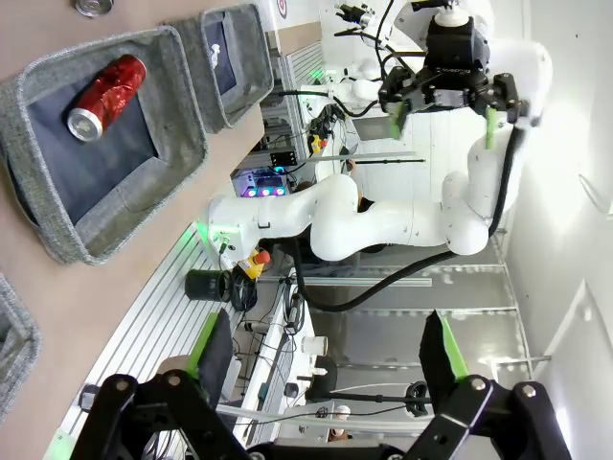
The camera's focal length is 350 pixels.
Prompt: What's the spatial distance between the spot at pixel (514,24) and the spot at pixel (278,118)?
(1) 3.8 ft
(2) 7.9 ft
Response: 2

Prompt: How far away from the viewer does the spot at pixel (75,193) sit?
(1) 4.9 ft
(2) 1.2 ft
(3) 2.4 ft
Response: 2

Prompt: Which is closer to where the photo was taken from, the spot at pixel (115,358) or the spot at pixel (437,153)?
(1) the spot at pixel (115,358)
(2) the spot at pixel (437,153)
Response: 1

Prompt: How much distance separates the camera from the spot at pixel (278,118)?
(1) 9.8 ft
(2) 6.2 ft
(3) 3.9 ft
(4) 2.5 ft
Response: 2

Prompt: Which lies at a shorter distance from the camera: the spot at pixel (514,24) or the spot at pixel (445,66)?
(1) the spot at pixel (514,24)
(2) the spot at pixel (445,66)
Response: 2

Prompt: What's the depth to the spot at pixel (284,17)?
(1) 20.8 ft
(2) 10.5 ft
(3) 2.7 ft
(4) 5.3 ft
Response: 4

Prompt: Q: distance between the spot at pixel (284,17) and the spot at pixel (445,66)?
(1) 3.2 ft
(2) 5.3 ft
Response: 2

